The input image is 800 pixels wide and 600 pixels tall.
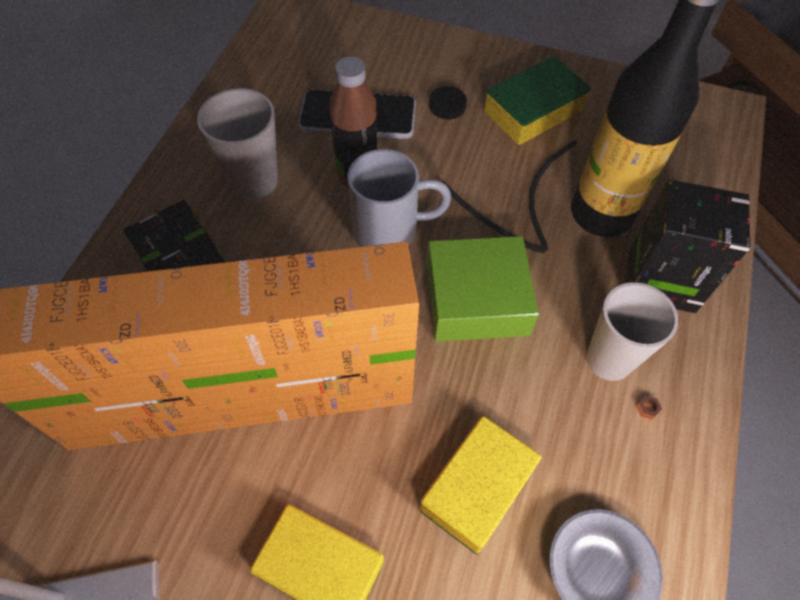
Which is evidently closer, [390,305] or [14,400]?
[390,305]

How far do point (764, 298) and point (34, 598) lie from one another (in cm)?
146.4

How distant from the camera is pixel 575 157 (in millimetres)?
818

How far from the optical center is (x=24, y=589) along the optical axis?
0.490 metres

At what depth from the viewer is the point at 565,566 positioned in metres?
0.571

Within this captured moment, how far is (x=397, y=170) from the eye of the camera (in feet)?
2.348

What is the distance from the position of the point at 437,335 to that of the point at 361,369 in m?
0.134

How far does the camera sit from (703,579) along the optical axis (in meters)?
0.573

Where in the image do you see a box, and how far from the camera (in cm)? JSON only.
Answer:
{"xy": [210, 345], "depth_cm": 48.6}

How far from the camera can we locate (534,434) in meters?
0.638

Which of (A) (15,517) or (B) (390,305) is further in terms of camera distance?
(A) (15,517)

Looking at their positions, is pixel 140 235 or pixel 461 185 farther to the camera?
pixel 461 185

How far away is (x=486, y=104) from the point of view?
2.755 feet

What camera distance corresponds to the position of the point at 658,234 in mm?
631

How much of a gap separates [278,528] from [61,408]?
0.676 ft

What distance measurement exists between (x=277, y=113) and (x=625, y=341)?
52.9cm

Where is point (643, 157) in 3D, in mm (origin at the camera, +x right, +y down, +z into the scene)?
(239, -140, 641)

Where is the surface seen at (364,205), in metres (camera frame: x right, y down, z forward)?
(-0.036, -0.097, 0.670)
